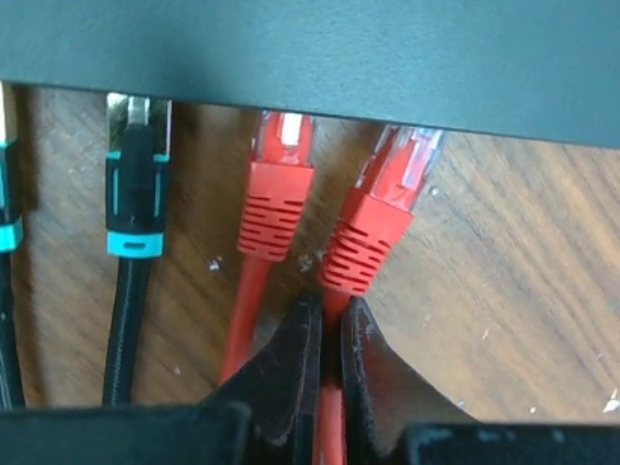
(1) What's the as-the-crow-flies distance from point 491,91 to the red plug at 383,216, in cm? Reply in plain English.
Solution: The real-world distance between point 491,91 and the red plug at 383,216 is approximately 3.4 cm.
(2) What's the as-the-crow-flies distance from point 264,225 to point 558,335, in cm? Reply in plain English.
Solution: The real-world distance between point 264,225 and point 558,335 is approximately 9.9 cm.
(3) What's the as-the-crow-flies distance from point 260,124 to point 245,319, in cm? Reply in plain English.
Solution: The real-world distance between point 260,124 and point 245,319 is approximately 4.7 cm.
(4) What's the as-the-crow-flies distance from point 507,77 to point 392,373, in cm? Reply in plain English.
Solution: The real-world distance between point 507,77 and point 392,373 is approximately 5.7 cm.
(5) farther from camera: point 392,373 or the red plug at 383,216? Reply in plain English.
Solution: Checking point 392,373 against the red plug at 383,216, the farther from the camera turns out to be the red plug at 383,216.
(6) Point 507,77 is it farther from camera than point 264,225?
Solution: No.
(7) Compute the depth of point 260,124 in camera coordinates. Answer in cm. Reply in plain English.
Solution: The camera sees point 260,124 at a depth of 12.3 cm.
